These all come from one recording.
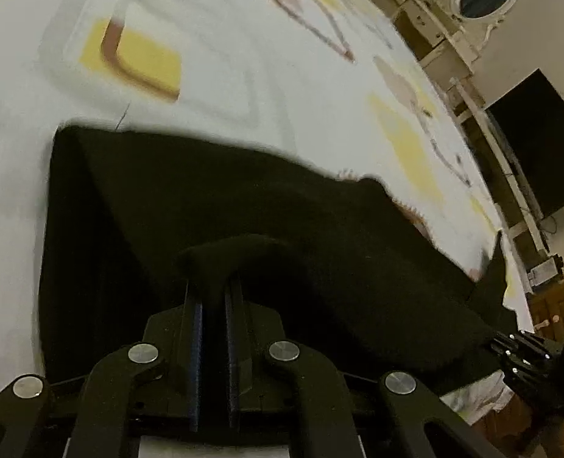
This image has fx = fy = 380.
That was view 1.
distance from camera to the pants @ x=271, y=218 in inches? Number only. 7.8
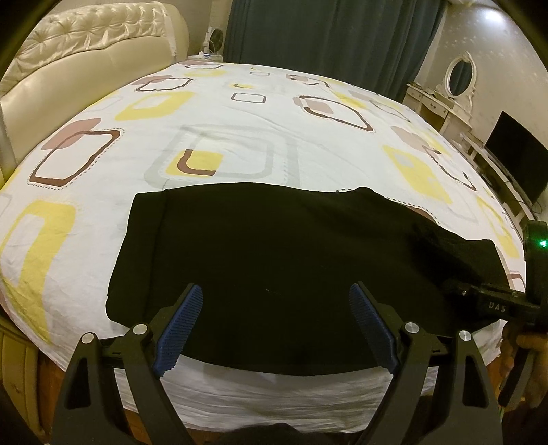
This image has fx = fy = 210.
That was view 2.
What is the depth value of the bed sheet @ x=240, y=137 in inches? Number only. 14.6
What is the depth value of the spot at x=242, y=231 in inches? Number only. 7.7
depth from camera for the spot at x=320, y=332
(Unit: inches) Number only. 5.8
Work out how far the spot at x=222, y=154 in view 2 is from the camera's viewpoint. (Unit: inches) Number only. 12.8
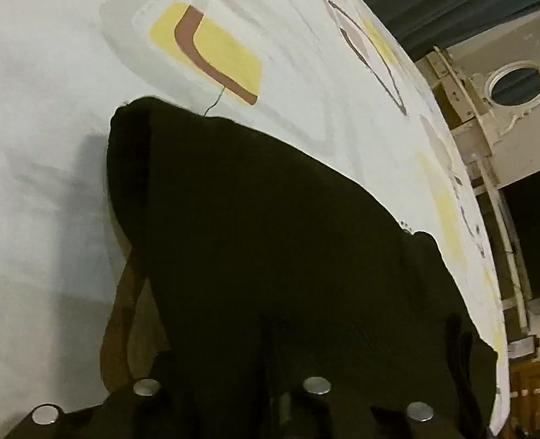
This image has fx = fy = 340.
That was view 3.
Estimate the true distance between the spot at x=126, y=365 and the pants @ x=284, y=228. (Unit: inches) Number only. 3.2
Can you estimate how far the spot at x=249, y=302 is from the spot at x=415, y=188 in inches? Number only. 15.2
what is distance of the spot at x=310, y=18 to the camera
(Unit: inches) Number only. 15.9
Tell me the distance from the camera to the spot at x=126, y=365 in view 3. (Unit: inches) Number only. 3.6
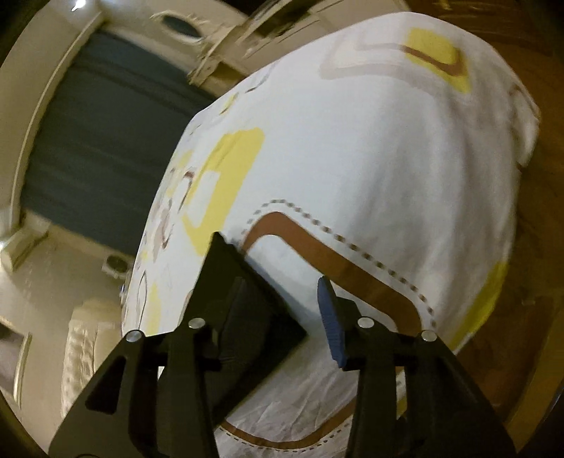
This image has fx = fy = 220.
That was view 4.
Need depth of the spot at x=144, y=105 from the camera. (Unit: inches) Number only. 84.1
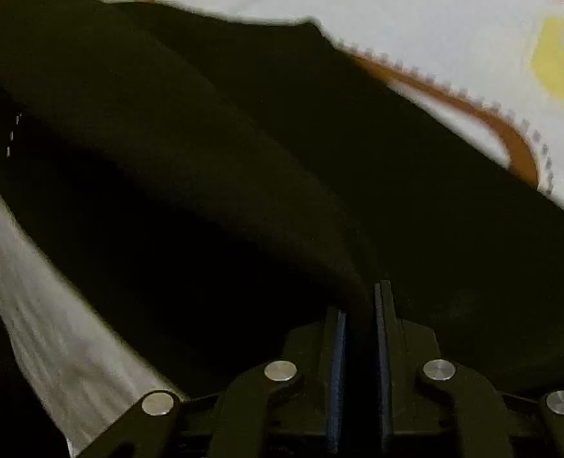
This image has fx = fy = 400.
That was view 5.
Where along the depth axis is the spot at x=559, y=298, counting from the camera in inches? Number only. 6.0
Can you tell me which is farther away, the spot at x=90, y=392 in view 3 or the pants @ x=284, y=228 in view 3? pants @ x=284, y=228 in view 3
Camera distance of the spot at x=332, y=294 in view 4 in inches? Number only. 3.9
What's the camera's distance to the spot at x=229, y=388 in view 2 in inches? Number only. 5.2
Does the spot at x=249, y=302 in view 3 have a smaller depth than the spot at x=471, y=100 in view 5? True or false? true
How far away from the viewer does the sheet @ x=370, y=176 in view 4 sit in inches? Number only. 5.0
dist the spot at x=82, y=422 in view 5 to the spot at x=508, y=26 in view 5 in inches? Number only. 18.4
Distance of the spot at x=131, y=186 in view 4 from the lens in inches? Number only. 94.6
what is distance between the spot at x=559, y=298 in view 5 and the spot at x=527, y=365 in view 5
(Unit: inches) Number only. 1.6
